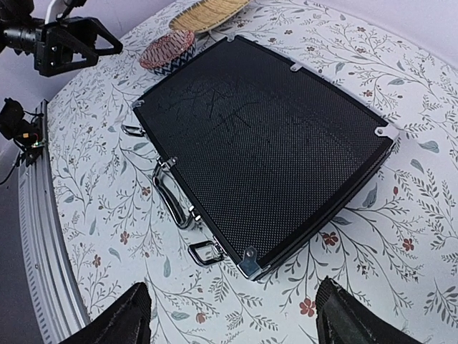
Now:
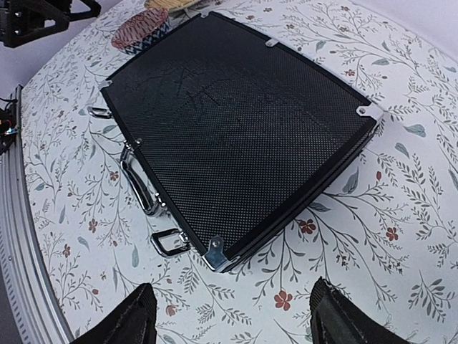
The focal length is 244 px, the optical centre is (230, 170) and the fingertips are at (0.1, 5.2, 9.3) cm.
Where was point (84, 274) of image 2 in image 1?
[114, 283]
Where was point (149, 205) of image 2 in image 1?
[181, 219]
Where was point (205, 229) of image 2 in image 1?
[239, 241]
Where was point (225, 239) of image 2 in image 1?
[258, 249]
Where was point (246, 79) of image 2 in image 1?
[274, 103]
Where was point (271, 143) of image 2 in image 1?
[299, 163]
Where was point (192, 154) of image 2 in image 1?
[226, 172]
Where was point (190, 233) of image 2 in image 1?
[225, 244]
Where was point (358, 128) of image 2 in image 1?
[376, 148]
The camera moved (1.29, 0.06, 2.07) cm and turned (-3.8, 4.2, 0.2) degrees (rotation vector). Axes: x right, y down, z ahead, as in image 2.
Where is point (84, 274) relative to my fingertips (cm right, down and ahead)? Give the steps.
Same point in image 1: (114, 283)
Lens distortion: too large to triangulate
Depth by eye ≈ 25.8 cm
Right of the camera ≈ -19.0 cm
Down from the camera ≈ 13.4 cm
Offset = (right, down, depth) − fingertips = (-19.0, 13.4, 25.8) − (0.1, 5.2, 9.3) = (-19.1, 8.2, 16.5) cm
Is that point where the fingertips would close? no
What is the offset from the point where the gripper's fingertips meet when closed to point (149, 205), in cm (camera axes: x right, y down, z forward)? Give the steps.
Same point in image 1: (181, 219)
Lens distortion: too large to triangulate
Depth by eye ≈ 27.0 cm
Right of the camera ≈ -9.4 cm
Down from the camera ≈ 4.0 cm
Offset = (right, down, depth) − fingertips = (-9.4, 4.0, 27.0) − (0.1, 5.2, 9.3) = (-9.5, -1.2, 17.7) cm
Is that point where the fingertips would close? no
